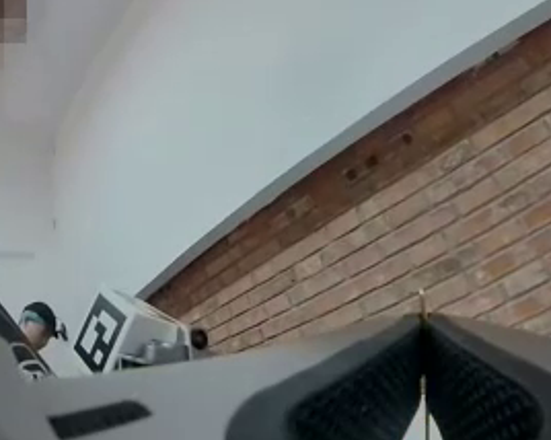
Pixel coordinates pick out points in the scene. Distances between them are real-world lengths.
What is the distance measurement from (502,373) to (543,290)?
71.9 cm

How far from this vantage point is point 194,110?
1.185 metres

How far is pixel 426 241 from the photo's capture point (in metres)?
0.731

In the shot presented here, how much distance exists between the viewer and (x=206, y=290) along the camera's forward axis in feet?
4.509

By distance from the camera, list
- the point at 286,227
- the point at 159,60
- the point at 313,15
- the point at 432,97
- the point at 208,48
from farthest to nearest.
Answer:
1. the point at 159,60
2. the point at 208,48
3. the point at 286,227
4. the point at 313,15
5. the point at 432,97

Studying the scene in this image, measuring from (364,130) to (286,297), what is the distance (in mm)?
599

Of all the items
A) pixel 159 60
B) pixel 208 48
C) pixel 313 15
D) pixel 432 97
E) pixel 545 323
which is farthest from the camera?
pixel 159 60

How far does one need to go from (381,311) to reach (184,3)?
1.560 m

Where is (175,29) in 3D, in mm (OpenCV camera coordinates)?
(-523, -829, 1376)

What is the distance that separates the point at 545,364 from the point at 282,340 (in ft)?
3.594

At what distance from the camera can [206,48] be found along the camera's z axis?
1.172 meters

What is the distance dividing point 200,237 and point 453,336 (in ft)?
3.601

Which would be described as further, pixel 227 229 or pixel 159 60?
pixel 159 60

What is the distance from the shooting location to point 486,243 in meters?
0.623

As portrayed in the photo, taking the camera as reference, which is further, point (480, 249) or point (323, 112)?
point (323, 112)

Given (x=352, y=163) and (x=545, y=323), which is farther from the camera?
(x=352, y=163)

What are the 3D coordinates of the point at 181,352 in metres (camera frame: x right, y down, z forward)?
(-0.084, 0.111, 0.283)

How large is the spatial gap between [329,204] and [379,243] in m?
0.198

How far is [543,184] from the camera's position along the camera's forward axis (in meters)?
0.517

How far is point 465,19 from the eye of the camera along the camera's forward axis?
509 mm

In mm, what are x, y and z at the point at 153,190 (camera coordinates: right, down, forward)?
(-507, -110, 1377)

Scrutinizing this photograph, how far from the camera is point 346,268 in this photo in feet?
2.965

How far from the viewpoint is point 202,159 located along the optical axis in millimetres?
1131
